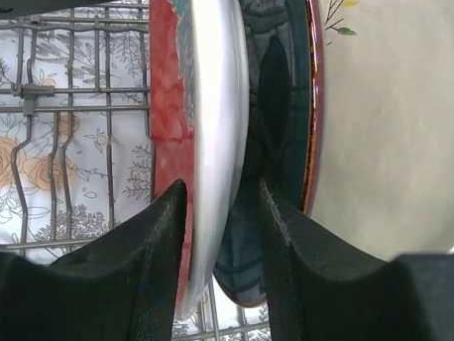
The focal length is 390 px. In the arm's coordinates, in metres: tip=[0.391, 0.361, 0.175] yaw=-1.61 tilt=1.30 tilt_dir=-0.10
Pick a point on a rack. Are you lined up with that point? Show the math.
Rack: at (10, 91)
Where the gripper would land if lowered straight down: (221, 188)
Gap right in the image ≈ -0.138 m
Gap up in the image ≈ 0.109 m
Image right, in the arm's axes = (cos(yaw), sin(yaw)) = (cos(-1.61), sin(-1.61)) = (-0.039, -0.999)
Image up, in the arm's axes = (-sin(yaw), cos(yaw)) = (0.999, -0.039)
Move = gap right · image right + gap up · image up = -0.138 · (-0.039, -0.999) + 0.109 · (0.999, -0.039) = (0.114, 0.134) m
Goal = tip + move = (0.391, 0.361) + (0.114, 0.134) = (0.505, 0.495) m
Distance to move = √(0.114² + 0.134²) = 0.176 m
Lined up (within 0.02 m)? 0.176 ≥ 0.02, so no
